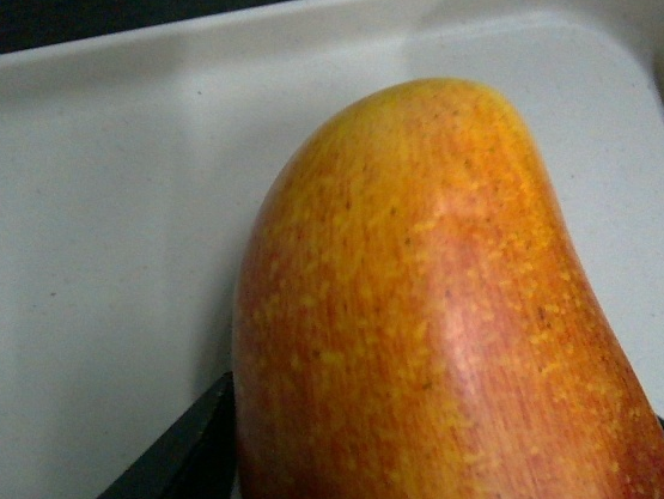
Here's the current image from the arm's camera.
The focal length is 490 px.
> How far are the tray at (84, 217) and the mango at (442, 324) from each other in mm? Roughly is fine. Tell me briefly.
I'd say 92 mm.
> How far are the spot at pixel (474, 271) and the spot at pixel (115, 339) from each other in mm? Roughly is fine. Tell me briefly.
I'd say 83 mm.
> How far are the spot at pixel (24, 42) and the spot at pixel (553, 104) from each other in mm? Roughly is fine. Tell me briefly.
I'd say 126 mm.
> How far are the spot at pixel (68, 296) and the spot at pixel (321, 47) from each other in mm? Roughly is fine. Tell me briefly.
I'd say 82 mm.
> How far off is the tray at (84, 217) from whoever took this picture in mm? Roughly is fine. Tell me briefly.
Around 114 mm.
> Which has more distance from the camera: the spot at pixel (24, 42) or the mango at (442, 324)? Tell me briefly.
the spot at pixel (24, 42)
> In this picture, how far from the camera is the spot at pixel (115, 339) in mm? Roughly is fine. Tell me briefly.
I'd estimate 108 mm.
